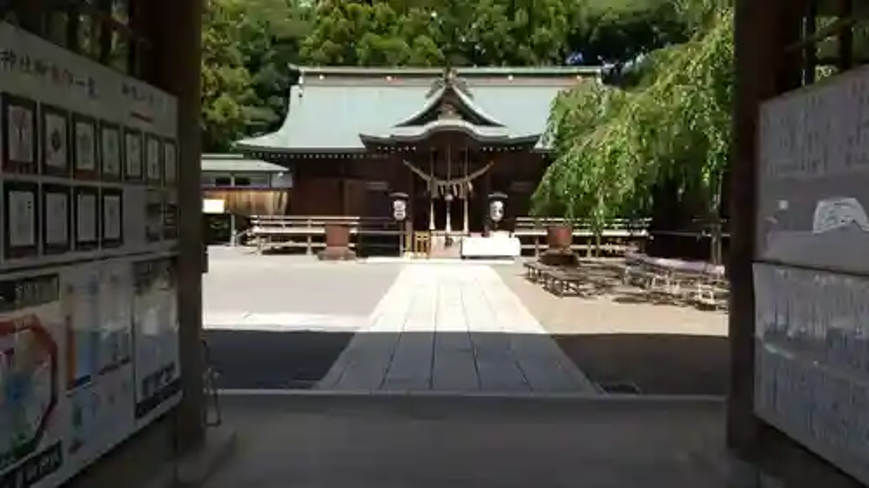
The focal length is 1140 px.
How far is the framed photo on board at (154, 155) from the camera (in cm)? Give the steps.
Edges: (153, 136), (153, 181)
Actual size ≈ 23.6 cm
Size in the image = 181 − 136 = 45 px
Distance from the camera = focal length × actual size ÷ size in the image = 1140 × 23.6 ÷ 45 = 597.9 cm
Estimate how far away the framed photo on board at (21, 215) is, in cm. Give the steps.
Edges: (20, 182), (22, 257)
Actual size ≈ 26.0 cm
Size in the image = √((22 − 20)² + (257 − 182)²) = 75 px
Distance from the camera = focal length × actual size ÷ size in the image = 1140 × 26.0 ÷ 75 = 395.2 cm
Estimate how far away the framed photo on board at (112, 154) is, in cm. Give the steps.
Edges: (111, 124), (111, 179)
Actual size ≈ 24.9 cm
Size in the image = 179 − 124 = 55 px
Distance from the camera = focal length × actual size ÷ size in the image = 1140 × 24.9 ÷ 55 = 516.1 cm
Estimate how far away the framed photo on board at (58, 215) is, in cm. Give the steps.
Edges: (57, 185), (57, 253)
Actual size ≈ 25.7 cm
Size in the image = 253 − 185 = 68 px
Distance from the camera = focal length × actual size ÷ size in the image = 1140 × 25.7 ÷ 68 = 430.9 cm
